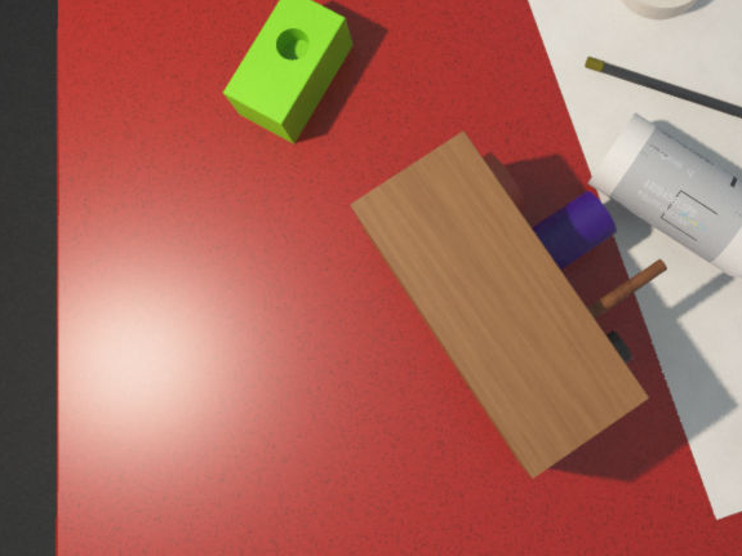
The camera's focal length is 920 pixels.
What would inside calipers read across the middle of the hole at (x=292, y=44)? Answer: approx. 20 millimeters
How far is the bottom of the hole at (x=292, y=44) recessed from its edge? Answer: approx. 18 millimeters
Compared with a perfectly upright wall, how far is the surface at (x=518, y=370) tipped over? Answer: approx. 90 deg
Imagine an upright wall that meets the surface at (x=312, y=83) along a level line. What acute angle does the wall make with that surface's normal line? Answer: approx. 89 deg
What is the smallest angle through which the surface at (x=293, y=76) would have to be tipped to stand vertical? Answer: approx. 90 deg
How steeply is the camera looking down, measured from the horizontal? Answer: approx. 81 deg
